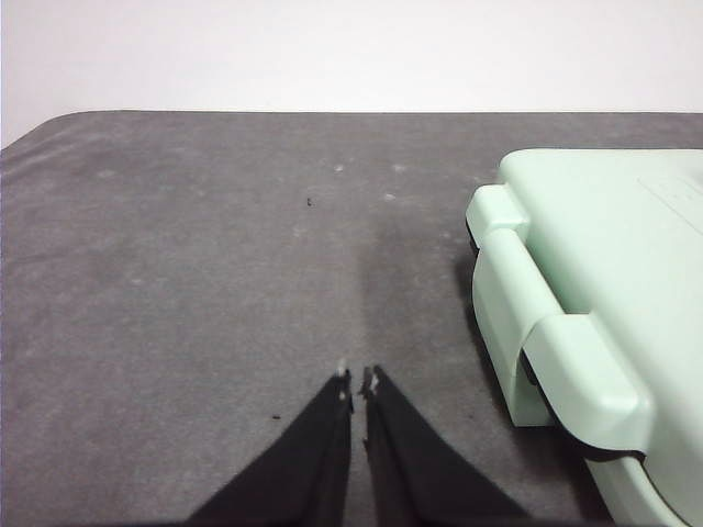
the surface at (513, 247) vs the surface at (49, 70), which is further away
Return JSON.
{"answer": "surface at (49, 70)"}
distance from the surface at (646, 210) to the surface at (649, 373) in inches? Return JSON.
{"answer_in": 4.8}
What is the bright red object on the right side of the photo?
It's pale green, not red
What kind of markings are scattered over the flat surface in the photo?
small specks and faint spots
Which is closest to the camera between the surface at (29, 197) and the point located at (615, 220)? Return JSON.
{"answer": "point located at (615, 220)"}
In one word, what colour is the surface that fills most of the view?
grey
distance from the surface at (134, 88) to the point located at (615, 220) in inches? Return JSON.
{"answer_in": 24.3}
